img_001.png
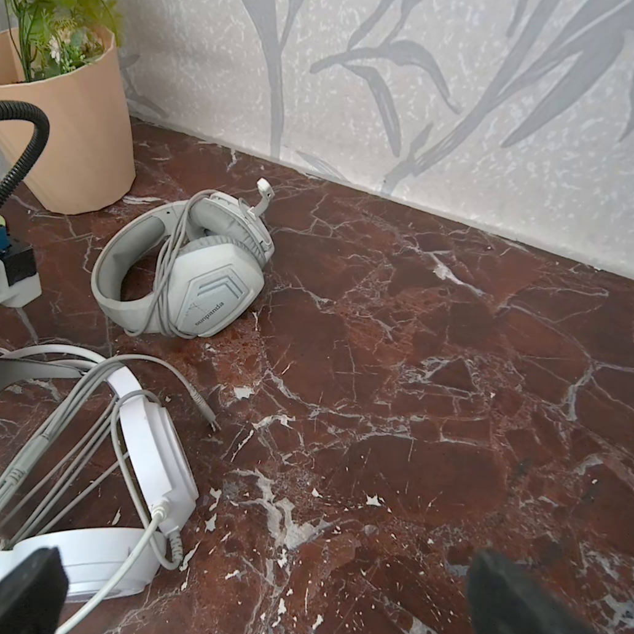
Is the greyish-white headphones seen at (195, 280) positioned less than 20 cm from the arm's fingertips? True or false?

False

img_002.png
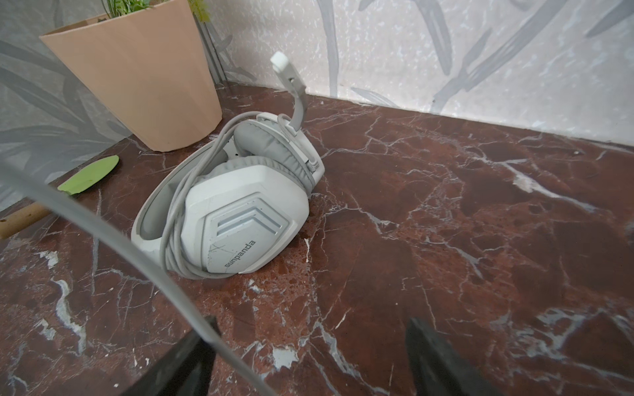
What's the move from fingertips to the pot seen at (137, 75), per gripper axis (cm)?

Seen from the gripper's frame, the fingertips reach the pot seen at (137, 75) by moving 23 cm left, 9 cm up and 29 cm forward.

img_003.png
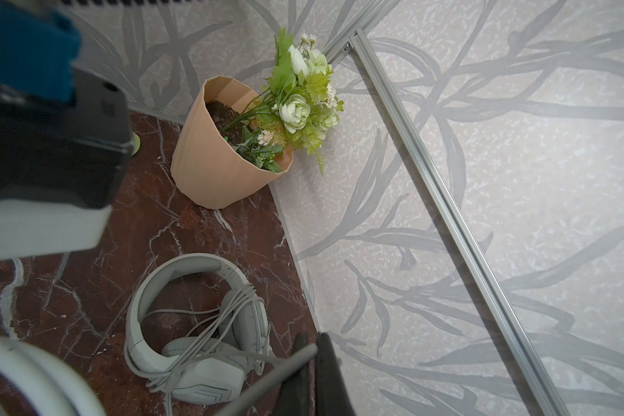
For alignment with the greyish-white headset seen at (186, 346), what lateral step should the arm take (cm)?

The side-to-side move that centers the gripper on the greyish-white headset seen at (186, 346) is 15 cm left.

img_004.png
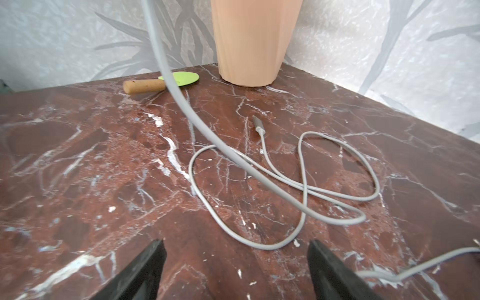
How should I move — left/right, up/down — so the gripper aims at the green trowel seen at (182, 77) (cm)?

Lining up the fingers on the green trowel seen at (182, 77) means moving them 12 cm left and 5 cm up.

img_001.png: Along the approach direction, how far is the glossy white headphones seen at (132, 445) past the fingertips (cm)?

Only counting the approach direction, the glossy white headphones seen at (132, 445) is forward of the fingertip plane by 16 cm.

